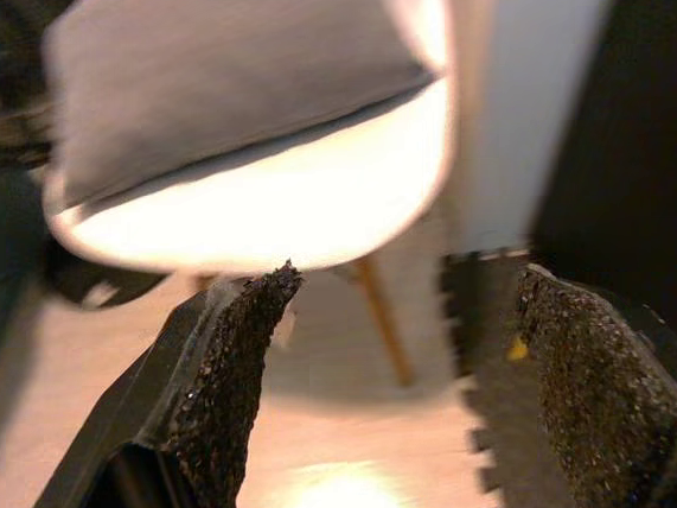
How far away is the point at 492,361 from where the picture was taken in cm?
82.4

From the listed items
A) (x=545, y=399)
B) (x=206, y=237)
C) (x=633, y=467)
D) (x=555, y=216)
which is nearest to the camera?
(x=633, y=467)

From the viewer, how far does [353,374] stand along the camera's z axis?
85.1cm

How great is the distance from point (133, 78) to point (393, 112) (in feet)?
0.93

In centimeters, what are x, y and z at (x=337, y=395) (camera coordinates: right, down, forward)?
(-0.2, 24.6, 83.7)

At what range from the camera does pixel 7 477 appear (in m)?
0.82

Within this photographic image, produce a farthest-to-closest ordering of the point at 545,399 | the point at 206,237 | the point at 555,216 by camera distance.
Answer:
the point at 555,216 → the point at 206,237 → the point at 545,399

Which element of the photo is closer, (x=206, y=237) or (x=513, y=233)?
(x=206, y=237)

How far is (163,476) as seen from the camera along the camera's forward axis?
6.3 cm

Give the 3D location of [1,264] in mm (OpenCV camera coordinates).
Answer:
(-667, 20, 962)

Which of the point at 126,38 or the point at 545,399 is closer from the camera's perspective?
the point at 545,399

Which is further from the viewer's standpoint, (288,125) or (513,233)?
(513,233)

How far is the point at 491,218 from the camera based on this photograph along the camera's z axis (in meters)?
0.88

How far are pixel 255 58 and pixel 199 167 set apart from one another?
0.14m

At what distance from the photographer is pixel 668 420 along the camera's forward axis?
0.202 feet

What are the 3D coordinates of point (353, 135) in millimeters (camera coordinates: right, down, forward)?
(18, -135, 547)

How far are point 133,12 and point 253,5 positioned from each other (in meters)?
0.13

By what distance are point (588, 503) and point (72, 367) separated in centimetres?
100.3

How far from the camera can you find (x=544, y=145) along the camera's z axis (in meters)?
0.76

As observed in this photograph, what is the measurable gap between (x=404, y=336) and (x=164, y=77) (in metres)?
0.59

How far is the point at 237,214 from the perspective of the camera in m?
0.51

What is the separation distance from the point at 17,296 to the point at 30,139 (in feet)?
1.24

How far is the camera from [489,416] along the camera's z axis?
783 millimetres
